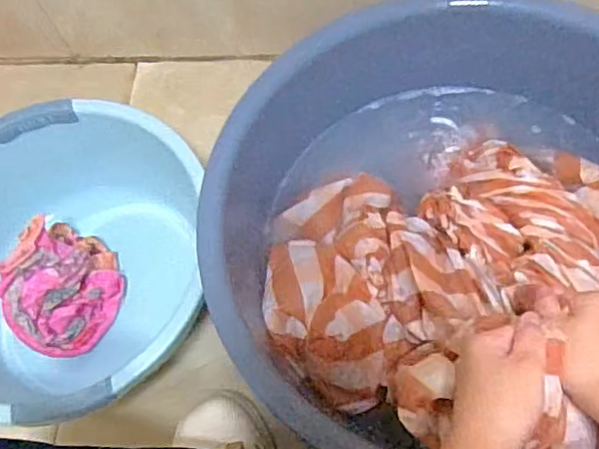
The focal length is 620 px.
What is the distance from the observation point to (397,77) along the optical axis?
0.75 metres

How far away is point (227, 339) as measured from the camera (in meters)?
0.57

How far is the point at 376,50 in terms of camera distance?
0.74m

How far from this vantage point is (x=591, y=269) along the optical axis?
0.61 m

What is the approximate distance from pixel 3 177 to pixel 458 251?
0.53 m

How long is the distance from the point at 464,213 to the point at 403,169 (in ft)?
0.55

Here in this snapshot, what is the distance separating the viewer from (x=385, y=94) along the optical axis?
0.76m

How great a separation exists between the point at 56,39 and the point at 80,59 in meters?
0.04

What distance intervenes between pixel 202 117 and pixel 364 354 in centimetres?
47.1

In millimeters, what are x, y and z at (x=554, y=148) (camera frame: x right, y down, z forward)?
(287, -85, 708)

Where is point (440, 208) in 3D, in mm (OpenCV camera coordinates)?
(149, -16, 659)

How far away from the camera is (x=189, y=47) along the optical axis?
3.014 feet

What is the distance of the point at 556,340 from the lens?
430 millimetres

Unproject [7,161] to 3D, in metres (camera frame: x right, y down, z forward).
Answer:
(-0.349, -0.075, 0.736)

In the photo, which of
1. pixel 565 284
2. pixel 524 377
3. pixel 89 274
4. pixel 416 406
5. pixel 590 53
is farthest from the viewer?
pixel 89 274

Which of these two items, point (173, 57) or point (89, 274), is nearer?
point (89, 274)

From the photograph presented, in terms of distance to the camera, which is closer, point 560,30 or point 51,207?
point 560,30

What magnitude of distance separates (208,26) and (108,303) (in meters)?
0.41

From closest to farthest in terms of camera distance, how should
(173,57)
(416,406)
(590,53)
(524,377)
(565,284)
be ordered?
(524,377)
(416,406)
(565,284)
(590,53)
(173,57)

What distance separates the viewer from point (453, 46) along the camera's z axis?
2.379 feet

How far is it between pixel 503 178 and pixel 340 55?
0.24 m

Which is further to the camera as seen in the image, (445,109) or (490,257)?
(445,109)

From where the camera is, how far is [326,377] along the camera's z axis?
60.4 centimetres
